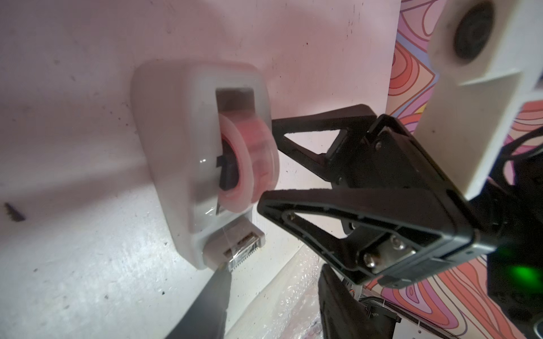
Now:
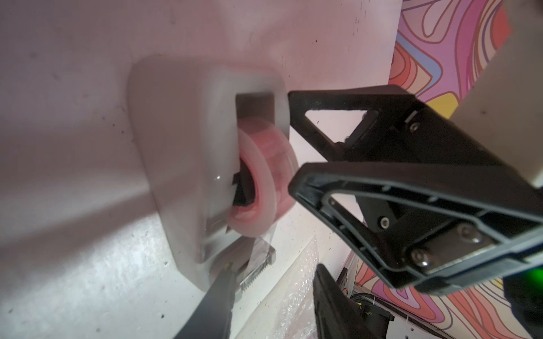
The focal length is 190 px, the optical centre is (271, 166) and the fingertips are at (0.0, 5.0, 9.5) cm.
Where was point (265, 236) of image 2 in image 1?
[252, 218]
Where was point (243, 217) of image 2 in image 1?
[228, 197]
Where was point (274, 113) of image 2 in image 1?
[254, 106]
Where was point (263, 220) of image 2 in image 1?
[245, 197]
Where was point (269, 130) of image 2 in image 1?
[252, 120]
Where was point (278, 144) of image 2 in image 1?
[260, 133]
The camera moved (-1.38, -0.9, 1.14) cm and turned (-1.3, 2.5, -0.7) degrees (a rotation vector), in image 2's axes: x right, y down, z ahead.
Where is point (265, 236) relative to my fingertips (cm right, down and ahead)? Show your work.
In image 1: (252, 218)
Lens distortion: small
Without the rotation = (252, 218) rotated by (1.3, -2.5, 0.7) degrees = (243, 213)
Parallax in y = 213 - 236 = -23 px
Pixels from centre = 213 - 166 = 47 px
Depth = (focal length * move down - pixels from centre * move ahead) / parallax = (190 * (-0.9) - 47 * 1.14) / (-23) = (-171 - 53.58) / (-23) = -224.58 / (-23) = 9.8 cm
Right of the camera: about -0.3 cm
Down from the camera: about 3.4 cm
From the fingertips = (right, down, depth) - fingertips = (-0.3, 3.4, 9.8) - (0.0, 5.0, 9.5) = (-0.3, -1.6, 0.3) cm
If I closed now, would that point be between the fingertips? maybe
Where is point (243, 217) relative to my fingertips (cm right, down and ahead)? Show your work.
In image 1: (228, 197)
Lens distortion: small
Without the rotation = (228, 197) rotated by (1.3, -2.5, 0.7) degrees = (219, 192)
Parallax in y = 192 - 217 = -25 px
Pixels from centre = 192 - 166 = 26 px
Depth = (focal length * move down - pixels from centre * move ahead) / parallax = (190 * (-0.9) - 26 * 1.14) / (-25) = (-171 - 29.64) / (-25) = -200.64 / (-25) = 8.0 cm
Right of the camera: about -1.2 cm
Down from the camera: about 2.0 cm
From the fingertips = (right, down, depth) - fingertips = (-1.2, 2.0, 8.0) - (0.0, 5.0, 9.5) = (-1.2, -3.0, -1.5) cm
If I closed now, would that point be between the fingertips? no
